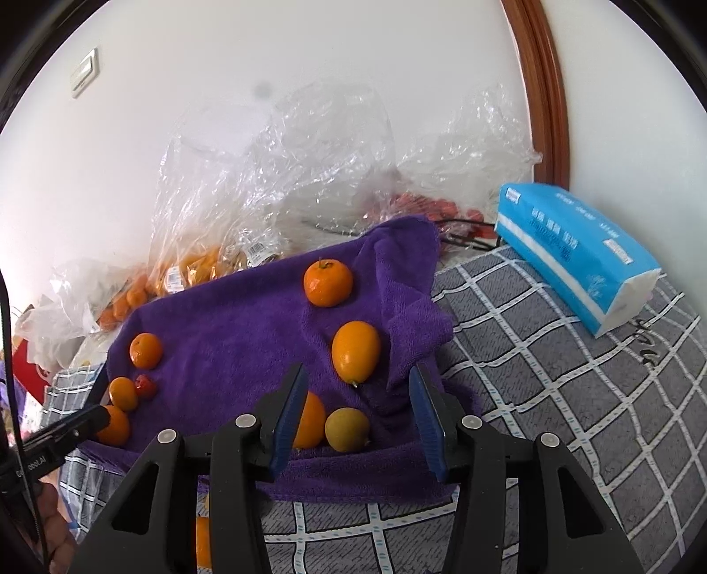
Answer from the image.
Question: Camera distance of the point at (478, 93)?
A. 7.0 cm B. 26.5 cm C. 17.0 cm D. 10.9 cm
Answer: B. 26.5 cm

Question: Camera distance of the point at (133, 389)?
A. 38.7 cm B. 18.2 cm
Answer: B. 18.2 cm

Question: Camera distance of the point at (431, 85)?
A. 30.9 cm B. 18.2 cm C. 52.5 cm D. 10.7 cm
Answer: A. 30.9 cm

